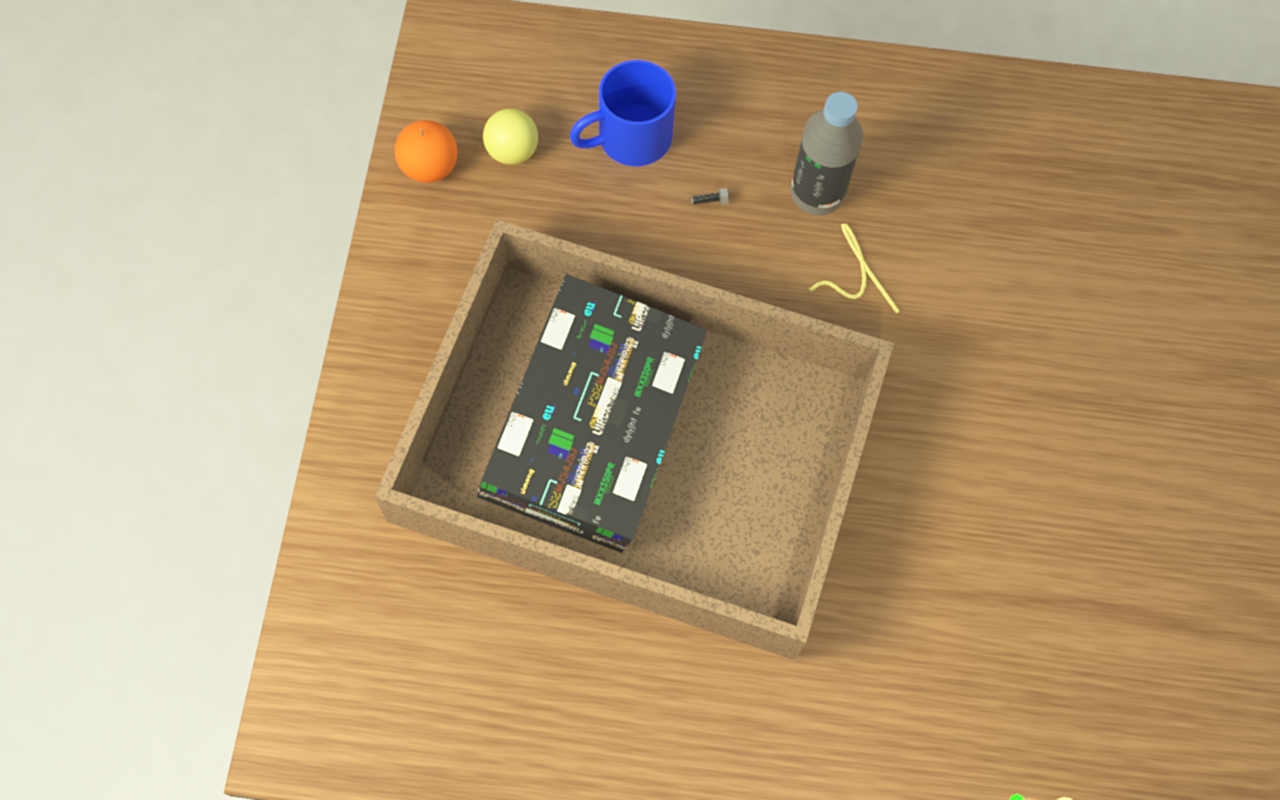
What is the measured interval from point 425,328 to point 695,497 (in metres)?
0.320

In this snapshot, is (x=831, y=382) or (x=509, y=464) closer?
(x=509, y=464)

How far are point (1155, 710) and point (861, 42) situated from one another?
761 millimetres

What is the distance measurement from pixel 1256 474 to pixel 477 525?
29.56 inches

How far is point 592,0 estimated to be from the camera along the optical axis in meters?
2.503

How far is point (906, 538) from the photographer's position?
50.00 inches

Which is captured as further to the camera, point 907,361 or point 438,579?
point 907,361

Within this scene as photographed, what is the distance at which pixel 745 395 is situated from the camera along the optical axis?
4.327 feet

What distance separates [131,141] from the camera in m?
2.365

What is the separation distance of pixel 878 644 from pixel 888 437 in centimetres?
20.4

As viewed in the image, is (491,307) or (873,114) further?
(873,114)

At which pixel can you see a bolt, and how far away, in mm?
(712,197), 1394 mm

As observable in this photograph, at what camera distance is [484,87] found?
145.3 centimetres

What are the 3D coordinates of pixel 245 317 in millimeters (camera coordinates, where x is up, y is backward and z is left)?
(137, -2240, 657)

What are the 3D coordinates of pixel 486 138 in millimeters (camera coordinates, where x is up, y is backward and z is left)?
(269, -1381, 158)

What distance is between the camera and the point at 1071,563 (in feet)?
4.148

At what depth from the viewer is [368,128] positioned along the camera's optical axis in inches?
93.93

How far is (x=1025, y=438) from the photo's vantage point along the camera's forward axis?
1.311 meters

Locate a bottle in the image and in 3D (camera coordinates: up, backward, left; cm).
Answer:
(827, 156), at (23.6, -130.2, -18.2)
